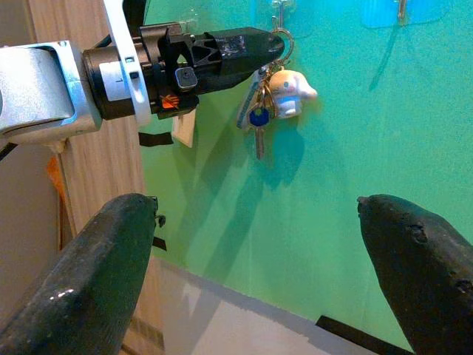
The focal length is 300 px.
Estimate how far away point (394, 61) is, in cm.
21.7
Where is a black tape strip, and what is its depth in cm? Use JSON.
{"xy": [365, 343], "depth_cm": 28.8}
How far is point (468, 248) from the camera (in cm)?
6.6
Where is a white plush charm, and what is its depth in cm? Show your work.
Pixel: (290, 88)
Edge pixels: (288, 70), (299, 114)
Apparent span = √((299 − 288)² + (114 − 70)²) = 45 px
True span ≈ 3.6 cm
Depth = focal length × true span / apparent span = 300 × 3.6 / 45 = 24.0 cm
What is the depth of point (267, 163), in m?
0.295
